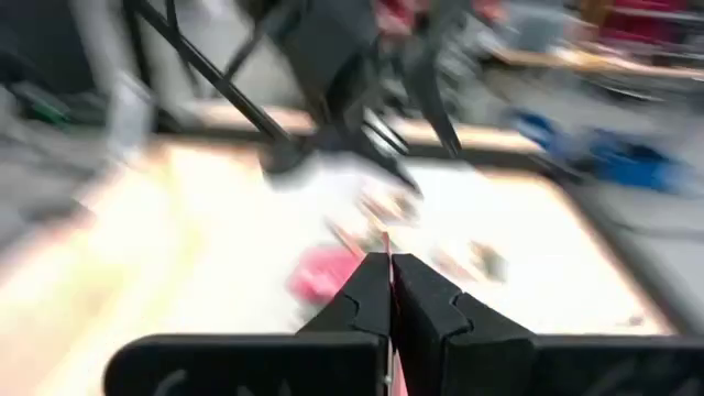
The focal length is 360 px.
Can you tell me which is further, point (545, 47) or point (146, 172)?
point (545, 47)

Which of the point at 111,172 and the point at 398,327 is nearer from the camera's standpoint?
the point at 398,327

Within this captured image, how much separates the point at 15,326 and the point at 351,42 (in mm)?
411

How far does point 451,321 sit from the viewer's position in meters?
0.062

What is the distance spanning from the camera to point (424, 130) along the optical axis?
0.760 meters

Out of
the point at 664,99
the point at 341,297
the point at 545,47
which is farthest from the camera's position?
the point at 664,99

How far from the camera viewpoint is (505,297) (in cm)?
40.2

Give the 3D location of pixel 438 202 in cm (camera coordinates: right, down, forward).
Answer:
(13.3, 0.4, 55.7)

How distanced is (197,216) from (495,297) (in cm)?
40.2

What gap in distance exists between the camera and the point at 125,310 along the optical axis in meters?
0.359

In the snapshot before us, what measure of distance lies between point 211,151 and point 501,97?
8.317 feet

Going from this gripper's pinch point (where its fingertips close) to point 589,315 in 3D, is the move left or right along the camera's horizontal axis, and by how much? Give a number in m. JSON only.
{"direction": "right", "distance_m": 0.250}

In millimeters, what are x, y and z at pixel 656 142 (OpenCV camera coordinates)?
(2194, -419, 2545)

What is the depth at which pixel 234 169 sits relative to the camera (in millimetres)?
613

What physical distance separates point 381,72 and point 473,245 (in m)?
0.318

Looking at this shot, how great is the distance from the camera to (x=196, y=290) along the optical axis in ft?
1.263

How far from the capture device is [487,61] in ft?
6.814

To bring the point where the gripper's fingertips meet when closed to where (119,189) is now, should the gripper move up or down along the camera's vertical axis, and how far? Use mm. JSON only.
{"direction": "up", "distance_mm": 35}

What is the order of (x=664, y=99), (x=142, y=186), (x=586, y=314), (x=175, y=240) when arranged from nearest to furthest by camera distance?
(x=586, y=314) < (x=175, y=240) < (x=142, y=186) < (x=664, y=99)

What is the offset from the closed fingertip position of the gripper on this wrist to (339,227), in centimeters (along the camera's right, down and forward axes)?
(-3.0, 1.9, 38.1)

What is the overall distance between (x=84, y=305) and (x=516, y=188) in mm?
626

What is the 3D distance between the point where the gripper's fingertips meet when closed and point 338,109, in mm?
143

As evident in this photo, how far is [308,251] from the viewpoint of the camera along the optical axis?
44.6 centimetres

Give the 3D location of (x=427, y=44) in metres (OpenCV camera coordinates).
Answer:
(0.045, -0.096, 0.217)

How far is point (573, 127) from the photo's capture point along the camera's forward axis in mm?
2806

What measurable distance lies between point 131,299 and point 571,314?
0.476 m

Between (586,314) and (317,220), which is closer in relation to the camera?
(586,314)
